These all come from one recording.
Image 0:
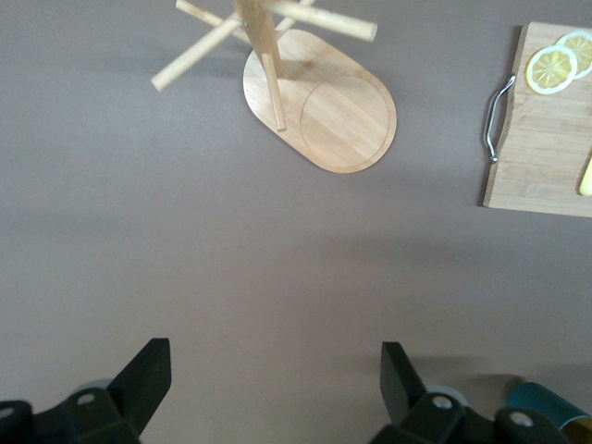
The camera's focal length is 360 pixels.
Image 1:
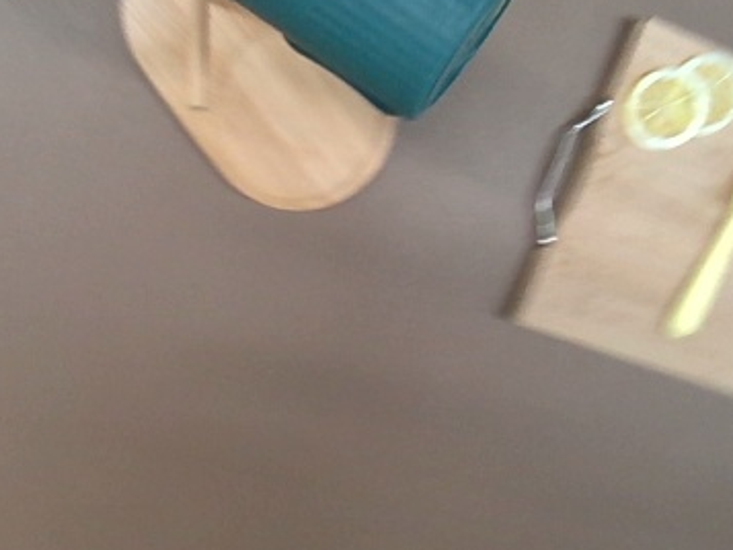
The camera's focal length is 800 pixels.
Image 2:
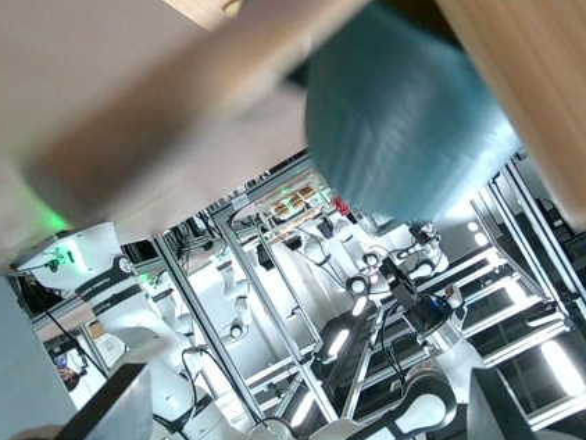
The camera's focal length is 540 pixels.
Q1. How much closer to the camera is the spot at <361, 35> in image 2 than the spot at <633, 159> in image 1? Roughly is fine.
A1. 49 centimetres

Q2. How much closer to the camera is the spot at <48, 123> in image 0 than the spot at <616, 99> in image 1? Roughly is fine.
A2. 13 centimetres

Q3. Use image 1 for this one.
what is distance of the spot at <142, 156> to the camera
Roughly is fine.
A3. about 55 centimetres

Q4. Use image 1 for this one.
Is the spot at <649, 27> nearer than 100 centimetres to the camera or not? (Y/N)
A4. Y

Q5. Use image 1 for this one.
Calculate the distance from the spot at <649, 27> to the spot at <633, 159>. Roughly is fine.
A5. about 9 centimetres

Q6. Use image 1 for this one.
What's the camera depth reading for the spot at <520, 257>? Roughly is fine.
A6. about 64 centimetres

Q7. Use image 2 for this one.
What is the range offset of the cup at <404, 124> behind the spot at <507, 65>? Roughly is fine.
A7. about 7 centimetres

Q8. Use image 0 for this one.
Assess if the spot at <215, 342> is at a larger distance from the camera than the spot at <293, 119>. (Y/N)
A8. Y

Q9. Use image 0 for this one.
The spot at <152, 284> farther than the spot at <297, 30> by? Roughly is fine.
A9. about 9 centimetres

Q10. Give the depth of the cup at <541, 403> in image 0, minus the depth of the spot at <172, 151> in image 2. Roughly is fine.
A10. 42 centimetres

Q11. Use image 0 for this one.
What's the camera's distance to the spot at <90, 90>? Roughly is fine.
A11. about 48 centimetres

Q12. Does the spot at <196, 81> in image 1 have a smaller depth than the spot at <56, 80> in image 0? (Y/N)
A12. Y

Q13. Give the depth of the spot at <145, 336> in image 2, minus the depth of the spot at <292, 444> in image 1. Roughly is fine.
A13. 63 centimetres

